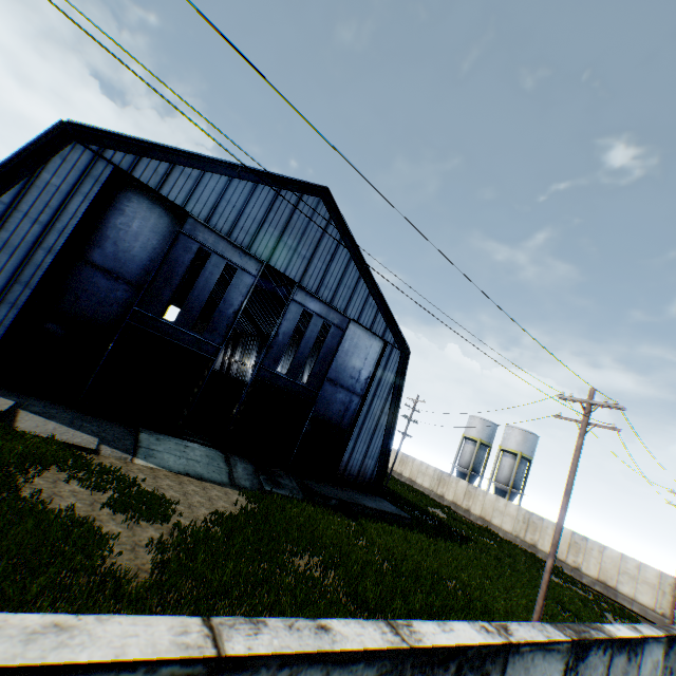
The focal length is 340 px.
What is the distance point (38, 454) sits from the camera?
10.5 m

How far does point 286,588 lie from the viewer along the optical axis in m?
8.91

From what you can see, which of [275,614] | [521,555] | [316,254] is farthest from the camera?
[521,555]

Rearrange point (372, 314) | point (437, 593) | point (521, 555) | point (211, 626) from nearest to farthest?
point (211, 626)
point (437, 593)
point (372, 314)
point (521, 555)

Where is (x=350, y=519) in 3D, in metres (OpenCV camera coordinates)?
(0.61, 9.07, 16.92)

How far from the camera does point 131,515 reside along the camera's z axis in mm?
9305

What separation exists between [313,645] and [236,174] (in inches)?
814

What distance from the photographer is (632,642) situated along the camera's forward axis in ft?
13.7

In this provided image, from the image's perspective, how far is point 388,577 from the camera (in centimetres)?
1210

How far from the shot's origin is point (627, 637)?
4090mm

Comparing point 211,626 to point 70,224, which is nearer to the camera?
point 211,626

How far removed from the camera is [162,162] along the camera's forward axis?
16.6 meters

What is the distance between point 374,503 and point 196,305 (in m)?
16.4

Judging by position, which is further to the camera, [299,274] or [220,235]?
[299,274]

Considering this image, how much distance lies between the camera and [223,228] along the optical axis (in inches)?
723

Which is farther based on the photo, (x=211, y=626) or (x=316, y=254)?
(x=316, y=254)

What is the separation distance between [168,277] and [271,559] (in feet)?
43.9

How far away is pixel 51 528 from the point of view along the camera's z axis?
743cm

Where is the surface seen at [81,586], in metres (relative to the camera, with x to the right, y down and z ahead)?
(-4.80, 4.66, 6.33)

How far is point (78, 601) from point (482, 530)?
35935 mm

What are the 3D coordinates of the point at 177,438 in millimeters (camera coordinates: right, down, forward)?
(-8122, 5120, 17156)

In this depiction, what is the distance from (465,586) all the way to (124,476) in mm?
14591

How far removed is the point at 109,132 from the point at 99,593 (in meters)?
17.5
